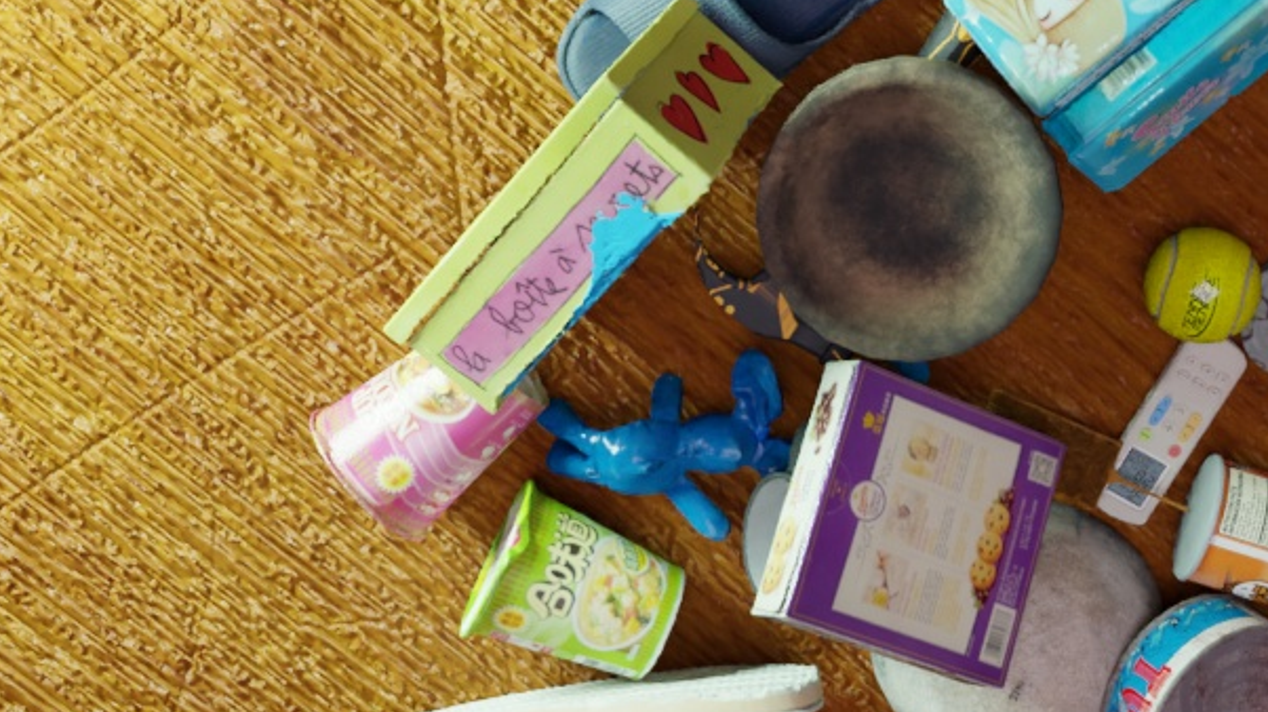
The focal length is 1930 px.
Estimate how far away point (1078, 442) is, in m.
1.117
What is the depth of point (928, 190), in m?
1.002
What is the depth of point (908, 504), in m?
1.034
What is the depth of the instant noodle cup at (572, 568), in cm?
113.6
